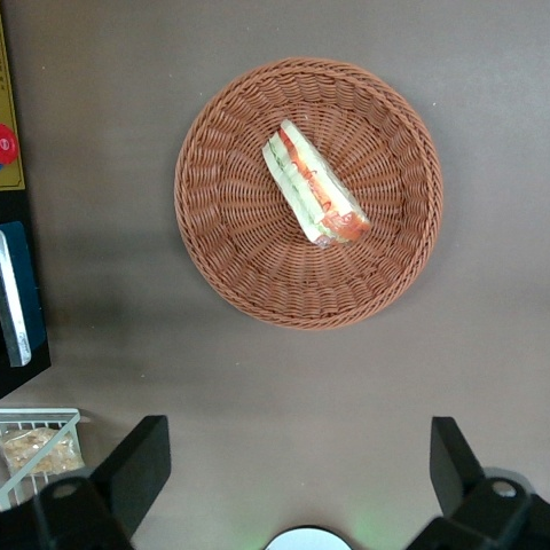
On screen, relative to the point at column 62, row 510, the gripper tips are higher.
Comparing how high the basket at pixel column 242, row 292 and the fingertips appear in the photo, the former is higher.
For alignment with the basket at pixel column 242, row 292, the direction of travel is left.
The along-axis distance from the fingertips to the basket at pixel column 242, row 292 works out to 36.8 centimeters.
